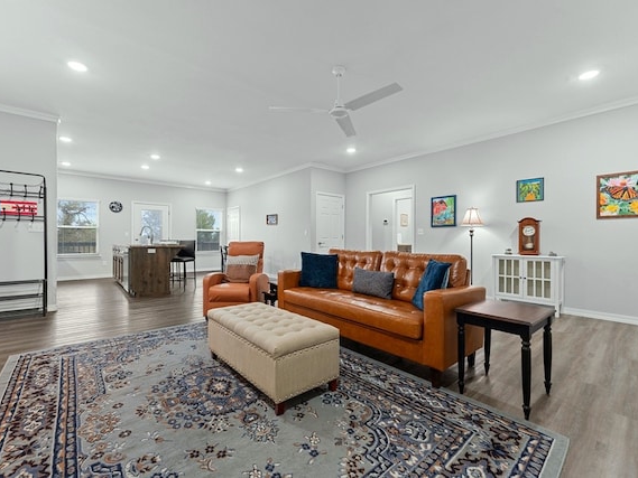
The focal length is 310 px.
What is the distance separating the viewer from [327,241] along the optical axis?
7.21 metres

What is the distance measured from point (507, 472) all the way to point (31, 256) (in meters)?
5.63

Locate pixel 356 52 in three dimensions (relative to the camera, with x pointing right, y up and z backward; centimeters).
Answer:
(33, 171, -283)

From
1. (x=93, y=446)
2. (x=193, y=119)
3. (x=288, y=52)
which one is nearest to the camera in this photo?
(x=93, y=446)

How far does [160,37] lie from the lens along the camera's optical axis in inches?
102

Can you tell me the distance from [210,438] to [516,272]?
464 centimetres

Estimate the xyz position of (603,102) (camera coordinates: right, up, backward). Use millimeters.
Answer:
(3569, 1716, -3971)

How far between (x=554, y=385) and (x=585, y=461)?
885mm

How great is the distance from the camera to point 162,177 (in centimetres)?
836

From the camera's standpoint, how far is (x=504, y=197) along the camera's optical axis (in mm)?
4980

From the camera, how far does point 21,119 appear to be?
13.3 feet

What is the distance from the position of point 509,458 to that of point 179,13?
11.6ft

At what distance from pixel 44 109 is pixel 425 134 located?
5.53m

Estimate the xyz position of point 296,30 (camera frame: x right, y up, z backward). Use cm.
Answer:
(-19, 172, -254)

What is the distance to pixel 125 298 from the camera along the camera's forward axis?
5.32 m

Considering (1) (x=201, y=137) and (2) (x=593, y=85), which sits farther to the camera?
(1) (x=201, y=137)

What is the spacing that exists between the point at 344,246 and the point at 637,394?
565cm

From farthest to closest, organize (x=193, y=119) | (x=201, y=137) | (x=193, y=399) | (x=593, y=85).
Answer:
(x=201, y=137) > (x=193, y=119) > (x=593, y=85) > (x=193, y=399)

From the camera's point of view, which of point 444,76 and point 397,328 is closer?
point 397,328

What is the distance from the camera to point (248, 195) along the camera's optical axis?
9155 mm

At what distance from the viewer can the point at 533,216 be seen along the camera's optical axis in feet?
15.4

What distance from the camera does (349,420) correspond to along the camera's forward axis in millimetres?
1824

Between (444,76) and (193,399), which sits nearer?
(193,399)
